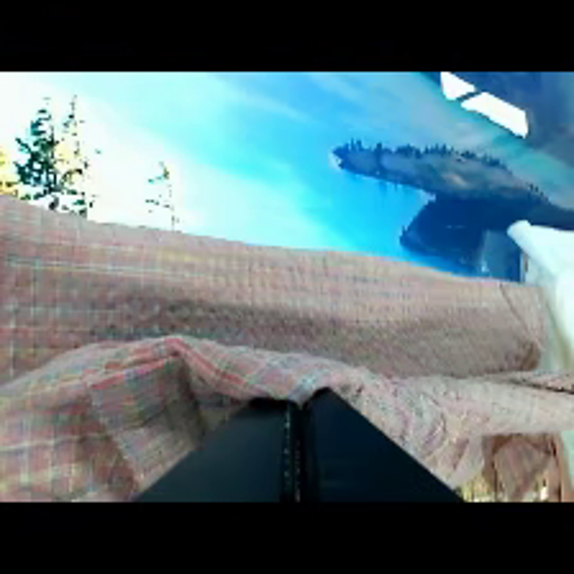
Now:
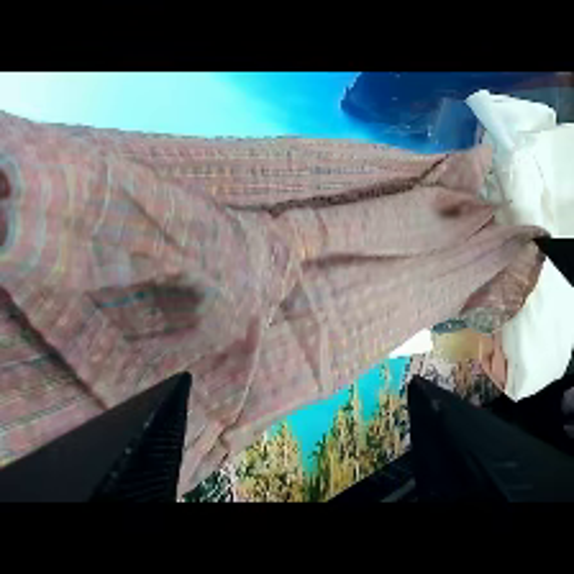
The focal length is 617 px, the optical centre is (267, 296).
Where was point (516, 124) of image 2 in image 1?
[560, 253]
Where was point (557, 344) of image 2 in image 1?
out of view
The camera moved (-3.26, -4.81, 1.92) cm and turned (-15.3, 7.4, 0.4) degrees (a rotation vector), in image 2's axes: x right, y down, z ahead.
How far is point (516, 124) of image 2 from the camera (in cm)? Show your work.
In image 1: (560, 253)
Lens distortion: small
With the camera's turn undone = (560, 253) rotated by (15.3, -7.4, -0.4) degrees = (479, 85)
Parallax in y = 85 − 124 = -39 px
Pixels from centre = 85 − 296 = -211 px
Depth = (focal length × move down − pixels from centre × move ahead) / parallax = (617 × (-4.81) − (-211) × 1.92) / (-39) = (-2967.77 − (-405.12)) / (-39) = -2562.65 / (-39) = 65.7 cm
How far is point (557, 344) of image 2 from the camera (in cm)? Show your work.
In image 1: out of view, so can't triangulate
Depth ≈ 70.9 cm
